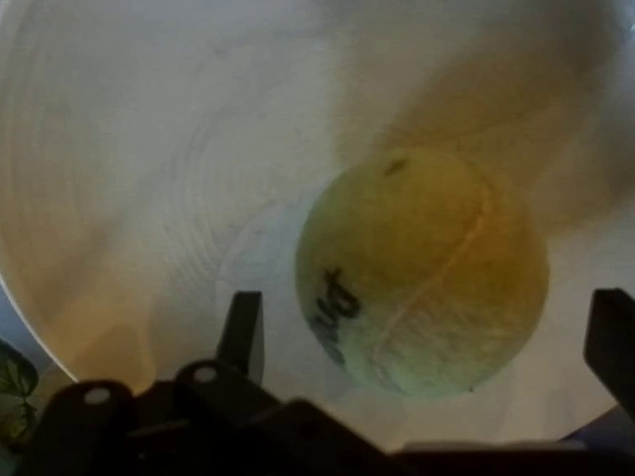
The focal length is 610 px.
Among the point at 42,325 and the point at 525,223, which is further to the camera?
the point at 42,325

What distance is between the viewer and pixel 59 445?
3.74 inches

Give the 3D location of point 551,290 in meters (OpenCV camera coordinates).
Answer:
(0.078, 0.017, 0.204)

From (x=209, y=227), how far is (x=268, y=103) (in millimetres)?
47

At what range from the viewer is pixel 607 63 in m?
0.163

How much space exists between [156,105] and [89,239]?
4.9cm

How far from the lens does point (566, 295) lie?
0.203 m

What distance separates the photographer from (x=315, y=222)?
0.508 feet

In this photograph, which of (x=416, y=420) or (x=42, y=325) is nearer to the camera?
(x=42, y=325)

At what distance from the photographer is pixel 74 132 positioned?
0.169 meters

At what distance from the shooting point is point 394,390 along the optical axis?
0.152m

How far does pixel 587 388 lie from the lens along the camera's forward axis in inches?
8.21

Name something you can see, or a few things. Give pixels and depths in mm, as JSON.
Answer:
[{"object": "plate", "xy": [46, 149], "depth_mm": 168}]

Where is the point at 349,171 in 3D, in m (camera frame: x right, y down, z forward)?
(0.008, -0.017, 0.156)

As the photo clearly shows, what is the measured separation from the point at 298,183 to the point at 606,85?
0.092 meters

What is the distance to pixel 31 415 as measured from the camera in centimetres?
25.2

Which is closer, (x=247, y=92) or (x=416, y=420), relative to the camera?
(x=247, y=92)

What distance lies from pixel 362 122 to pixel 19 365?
16.6 centimetres
